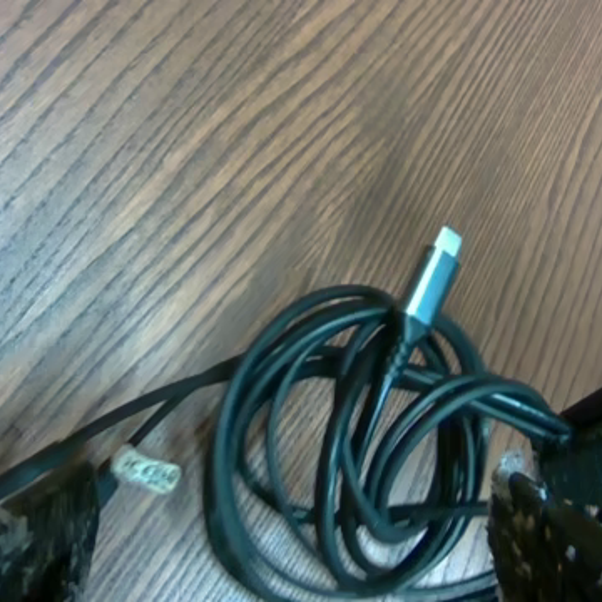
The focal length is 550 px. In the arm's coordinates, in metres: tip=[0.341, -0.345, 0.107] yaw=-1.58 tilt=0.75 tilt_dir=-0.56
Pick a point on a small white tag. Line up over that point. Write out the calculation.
Small white tag: at (158, 475)
Spot straight below the gripper: (159, 439)
Offset right in the image ≈ -0.001 m
Offset up in the image ≈ -0.012 m
Image right, in the arm's axes = (cos(yaw), sin(yaw)) = (cos(-1.58), sin(-1.58)) = (-0.009, -1.000)
Image up, in the arm's axes = (-sin(yaw), cos(yaw)) = (1.000, -0.009)
Move = offset right × image right + offset up × image up = -0.001 × (-0.009, -1.000) + (-0.012) × (1.000, -0.009) = (-0.012, 0.001) m
Target = tip + move = (0.341, -0.345) + (-0.012, 0.001) = (0.329, -0.344) m
Distance to move = √((-0.012)² + 0.001²) = 0.012 m
Lined up already (within 0.02 m)? 0.012 < 0.02, so yes
